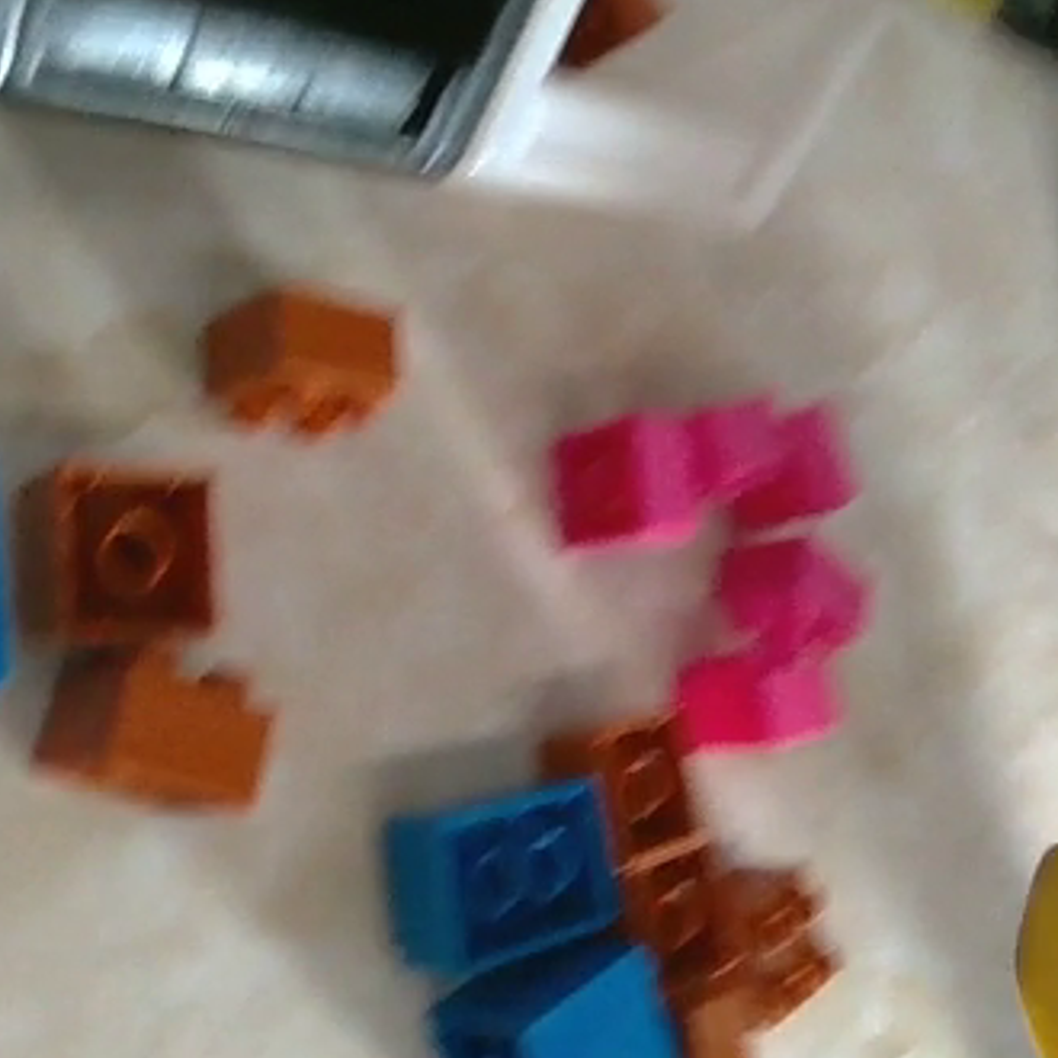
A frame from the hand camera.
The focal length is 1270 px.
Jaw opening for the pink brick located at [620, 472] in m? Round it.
0.04 m

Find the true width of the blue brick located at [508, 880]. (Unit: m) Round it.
0.03 m

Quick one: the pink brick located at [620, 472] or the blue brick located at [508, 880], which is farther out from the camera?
The pink brick

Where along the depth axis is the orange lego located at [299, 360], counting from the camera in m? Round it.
0.25 m

